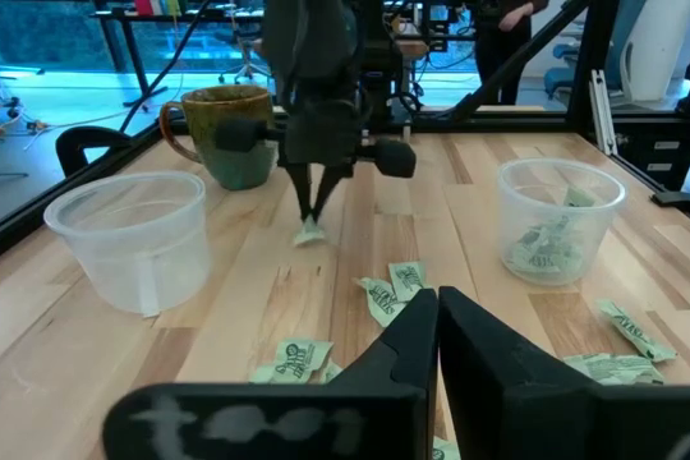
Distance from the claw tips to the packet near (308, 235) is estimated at 34.7cm.
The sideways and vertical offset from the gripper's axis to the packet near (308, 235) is 11.1cm left and 9.5cm down.
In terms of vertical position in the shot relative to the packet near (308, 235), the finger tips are further down.
